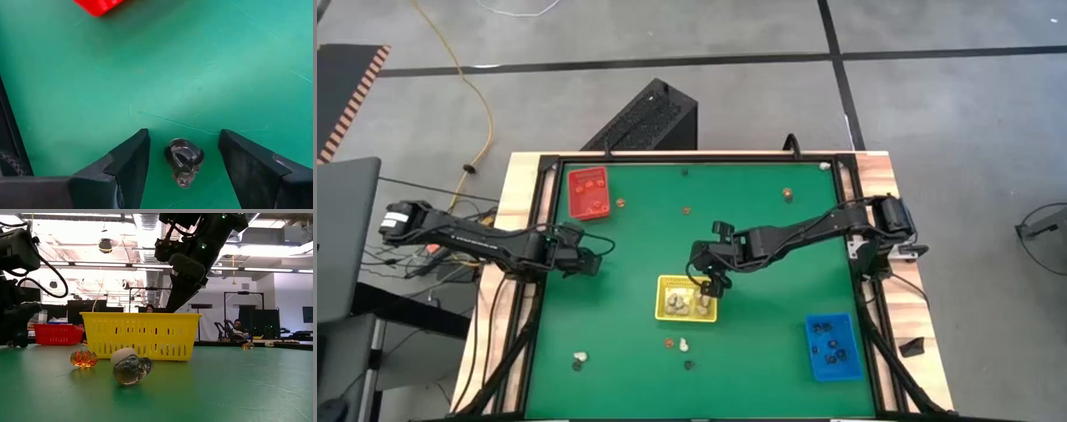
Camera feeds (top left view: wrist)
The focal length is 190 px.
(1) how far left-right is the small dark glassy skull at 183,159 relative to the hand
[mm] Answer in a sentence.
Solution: The lateral offset of the small dark glassy skull at 183,159 from the gripper fingertips is 2 millimetres left.
